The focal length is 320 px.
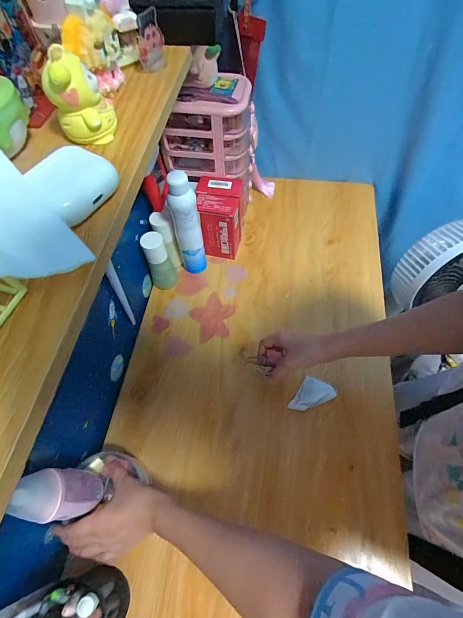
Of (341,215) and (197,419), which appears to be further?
(341,215)

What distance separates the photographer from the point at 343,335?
1.512ft

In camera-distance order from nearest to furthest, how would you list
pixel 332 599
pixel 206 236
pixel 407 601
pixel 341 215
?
pixel 407 601 < pixel 332 599 < pixel 206 236 < pixel 341 215

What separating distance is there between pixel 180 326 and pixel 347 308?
36.8 cm

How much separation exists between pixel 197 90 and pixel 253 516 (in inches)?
30.41

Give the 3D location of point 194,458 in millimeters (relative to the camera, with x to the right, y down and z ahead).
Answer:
(-65, 259, 549)

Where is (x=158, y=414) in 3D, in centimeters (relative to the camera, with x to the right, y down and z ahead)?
(-13.4, 19.5, 58.2)

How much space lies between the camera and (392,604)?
211mm

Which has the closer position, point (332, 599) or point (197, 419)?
point (332, 599)

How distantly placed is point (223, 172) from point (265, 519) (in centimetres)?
67.8

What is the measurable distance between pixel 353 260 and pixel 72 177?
686mm

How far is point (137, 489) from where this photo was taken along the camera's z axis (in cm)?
42.9

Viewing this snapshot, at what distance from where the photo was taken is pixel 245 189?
84.1 centimetres

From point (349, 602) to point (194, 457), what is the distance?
1.170ft

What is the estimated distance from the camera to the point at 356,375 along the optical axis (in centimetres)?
58.0

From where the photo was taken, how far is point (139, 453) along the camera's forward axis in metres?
0.556

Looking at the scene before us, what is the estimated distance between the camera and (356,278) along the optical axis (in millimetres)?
729

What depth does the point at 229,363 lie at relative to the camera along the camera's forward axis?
62.9 centimetres

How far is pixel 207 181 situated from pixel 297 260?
27.3cm

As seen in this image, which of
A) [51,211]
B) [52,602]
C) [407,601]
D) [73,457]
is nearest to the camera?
[51,211]

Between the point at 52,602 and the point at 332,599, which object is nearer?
the point at 332,599

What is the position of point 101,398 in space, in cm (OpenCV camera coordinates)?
(-24.1, 16.5, 58.3)

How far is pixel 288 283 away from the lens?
2.386 feet
